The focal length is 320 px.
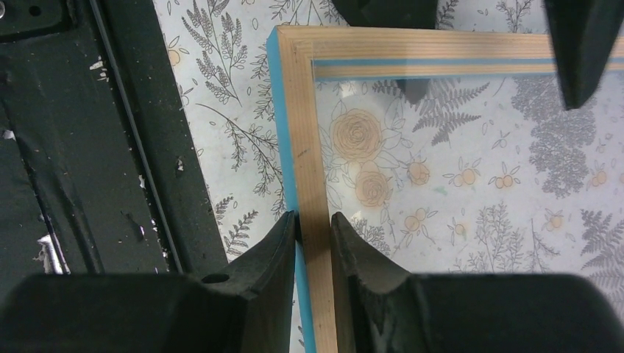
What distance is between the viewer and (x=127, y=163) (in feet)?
0.678

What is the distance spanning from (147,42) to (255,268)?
19.6cm

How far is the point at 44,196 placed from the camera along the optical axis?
198 millimetres

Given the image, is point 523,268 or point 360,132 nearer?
point 360,132

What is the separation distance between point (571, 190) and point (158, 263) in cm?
33.7

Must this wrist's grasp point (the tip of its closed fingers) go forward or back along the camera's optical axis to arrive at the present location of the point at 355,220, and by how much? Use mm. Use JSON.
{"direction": "forward", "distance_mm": 89}

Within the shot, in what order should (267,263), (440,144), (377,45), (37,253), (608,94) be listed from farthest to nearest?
(608,94)
(440,144)
(37,253)
(377,45)
(267,263)

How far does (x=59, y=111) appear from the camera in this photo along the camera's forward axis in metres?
0.198

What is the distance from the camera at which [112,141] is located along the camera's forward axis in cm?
20.5

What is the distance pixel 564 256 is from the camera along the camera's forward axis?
27.4 centimetres

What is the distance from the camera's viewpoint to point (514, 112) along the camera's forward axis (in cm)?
26.1

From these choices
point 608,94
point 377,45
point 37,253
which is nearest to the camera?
point 377,45

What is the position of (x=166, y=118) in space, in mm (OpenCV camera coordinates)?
(-101, -42, 215)

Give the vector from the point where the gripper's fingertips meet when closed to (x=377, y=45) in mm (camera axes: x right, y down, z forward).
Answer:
(31, -82, 2)

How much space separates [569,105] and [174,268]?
23.2cm

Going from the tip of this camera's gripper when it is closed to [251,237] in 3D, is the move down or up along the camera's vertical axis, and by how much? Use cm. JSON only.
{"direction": "down", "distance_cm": 2.2}

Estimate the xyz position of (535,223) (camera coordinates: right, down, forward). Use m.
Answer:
(0.187, 0.037, 0.268)

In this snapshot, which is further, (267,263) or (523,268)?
(523,268)

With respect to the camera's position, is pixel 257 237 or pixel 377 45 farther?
pixel 257 237

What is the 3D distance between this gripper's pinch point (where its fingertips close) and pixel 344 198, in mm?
90

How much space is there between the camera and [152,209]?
21.2 centimetres

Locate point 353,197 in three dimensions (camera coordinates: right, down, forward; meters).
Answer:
(0.029, 0.013, 0.237)

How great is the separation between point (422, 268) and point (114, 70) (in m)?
0.262

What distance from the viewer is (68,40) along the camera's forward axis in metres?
0.198

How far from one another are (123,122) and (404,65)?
17.8 centimetres

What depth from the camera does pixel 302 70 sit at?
0.138 m

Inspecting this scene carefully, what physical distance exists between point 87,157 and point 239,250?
115 millimetres
